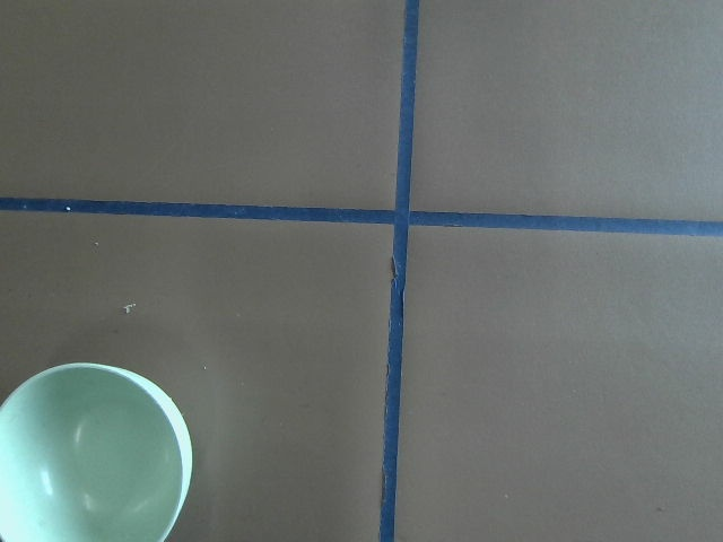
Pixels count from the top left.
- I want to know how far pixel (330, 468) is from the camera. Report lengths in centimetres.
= 37.4
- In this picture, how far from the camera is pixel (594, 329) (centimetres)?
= 36.5
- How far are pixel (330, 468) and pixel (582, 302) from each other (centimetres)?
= 21.4
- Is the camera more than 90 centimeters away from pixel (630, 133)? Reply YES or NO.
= NO
